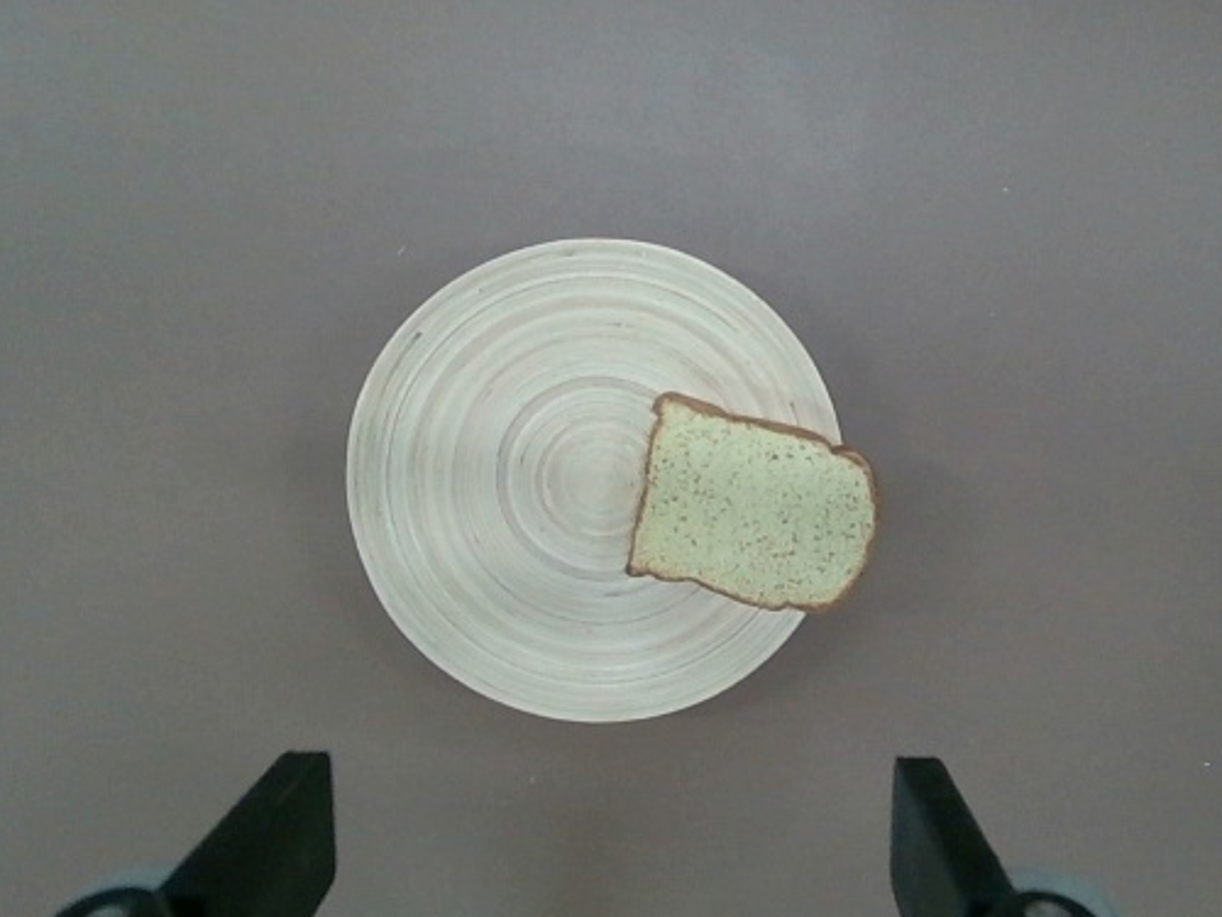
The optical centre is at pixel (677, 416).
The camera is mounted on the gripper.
What is the 3D position of the bread relative to the camera, given as x, y, z in inches with axes x right, y down, z forward?
1.9, 2.2, 22.1
